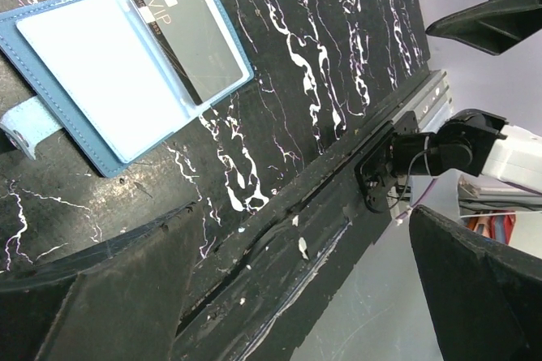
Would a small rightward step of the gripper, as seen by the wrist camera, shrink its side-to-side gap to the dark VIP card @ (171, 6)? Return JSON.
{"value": "no"}
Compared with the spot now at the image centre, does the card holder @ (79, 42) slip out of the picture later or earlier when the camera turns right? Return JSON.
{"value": "earlier"}
